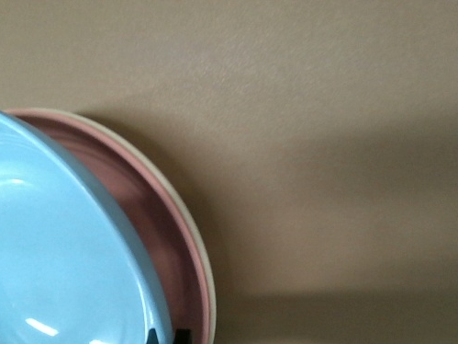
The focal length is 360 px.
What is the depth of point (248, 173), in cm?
17.9
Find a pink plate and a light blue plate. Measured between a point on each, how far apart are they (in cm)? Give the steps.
Pink plate: at (161, 220), depth ≈ 19.2 cm
Light blue plate: at (31, 280), depth ≈ 19.6 cm
Difference in the image plane ≈ 8.0 cm
Depth difference = 19.6 - 19.2 = 0.4 cm
Straight-line distance = √(difference in the image plane² + depth difference²) = √(8.0² + 0.4²) = 8.0 cm
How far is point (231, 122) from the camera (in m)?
0.175
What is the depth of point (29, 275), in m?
0.195
